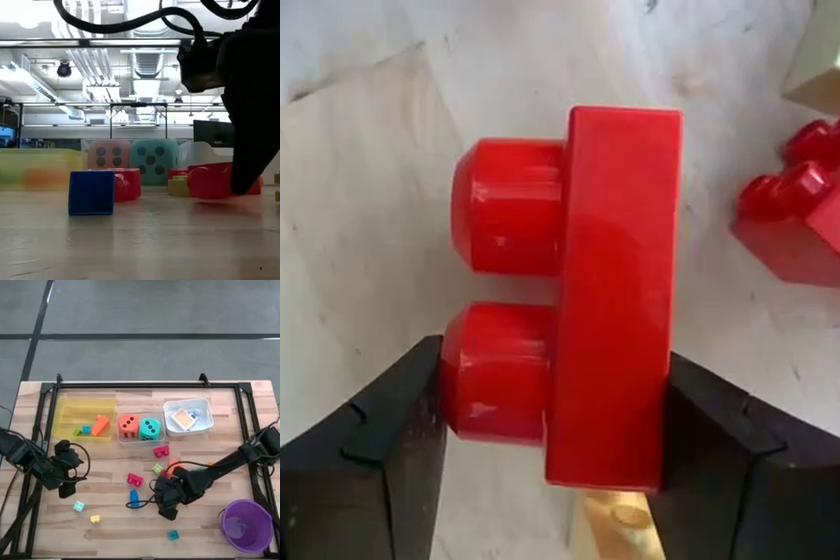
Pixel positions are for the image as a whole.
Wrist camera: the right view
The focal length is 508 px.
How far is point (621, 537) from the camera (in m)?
0.099
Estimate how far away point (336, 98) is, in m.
0.119
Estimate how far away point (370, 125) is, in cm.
12.0
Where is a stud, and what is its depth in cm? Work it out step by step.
Position in the image: (466, 388)
Endpoints: (492, 440), (500, 302)
Apparent size = sqrt((500 - 492)^2 + (440 - 302)^2) = 138 px
Actual size: about 2.5 cm
Distance = focal length * actual size / apparent size = 508 * 2.5 / 138 = 9.2 cm
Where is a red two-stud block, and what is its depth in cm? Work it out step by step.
Position in the image: (599, 296)
Endpoints: (548, 481), (571, 109)
Apparent size = sqrt((571 - 548)^2 + (481 - 109)^2) = 373 px
Actual size: about 6.1 cm
Distance = focal length * actual size / apparent size = 508 * 6.1 / 373 = 8.3 cm
